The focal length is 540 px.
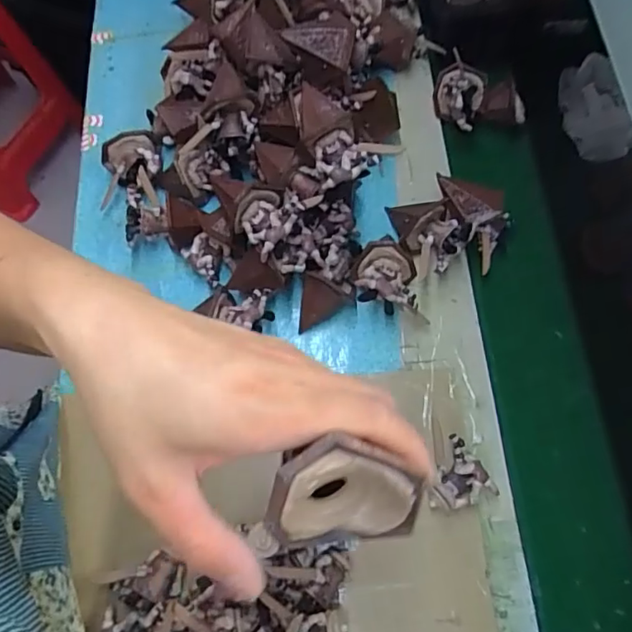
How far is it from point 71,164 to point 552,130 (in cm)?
130.1

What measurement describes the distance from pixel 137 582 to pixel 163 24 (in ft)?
2.269

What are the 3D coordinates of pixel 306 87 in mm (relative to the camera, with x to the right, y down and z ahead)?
(-9, -222, 526)

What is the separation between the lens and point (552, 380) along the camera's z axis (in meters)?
0.567

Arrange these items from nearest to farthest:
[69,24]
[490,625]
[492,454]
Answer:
[490,625] → [492,454] → [69,24]

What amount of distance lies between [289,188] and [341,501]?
388mm

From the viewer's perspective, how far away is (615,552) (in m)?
0.502

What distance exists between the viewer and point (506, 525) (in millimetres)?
502

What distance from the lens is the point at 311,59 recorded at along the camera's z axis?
552 mm

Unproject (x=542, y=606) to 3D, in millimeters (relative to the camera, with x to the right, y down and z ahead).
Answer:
(201, 259, 482)

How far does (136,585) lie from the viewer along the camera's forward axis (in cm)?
47.0

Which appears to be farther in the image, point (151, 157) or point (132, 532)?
point (151, 157)

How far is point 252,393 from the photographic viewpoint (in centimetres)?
19.4

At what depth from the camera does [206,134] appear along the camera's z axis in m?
0.576

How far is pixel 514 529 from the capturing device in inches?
19.72

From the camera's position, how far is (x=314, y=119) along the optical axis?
51.6 cm

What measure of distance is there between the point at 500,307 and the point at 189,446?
45.7cm

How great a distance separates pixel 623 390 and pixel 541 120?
37.7 centimetres

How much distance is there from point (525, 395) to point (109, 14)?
0.748m

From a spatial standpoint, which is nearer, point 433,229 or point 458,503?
point 458,503

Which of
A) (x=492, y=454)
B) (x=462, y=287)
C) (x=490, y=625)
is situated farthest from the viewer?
(x=462, y=287)

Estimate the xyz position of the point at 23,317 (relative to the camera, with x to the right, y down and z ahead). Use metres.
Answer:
(-0.121, 0.001, 0.224)

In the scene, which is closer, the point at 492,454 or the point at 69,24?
the point at 492,454
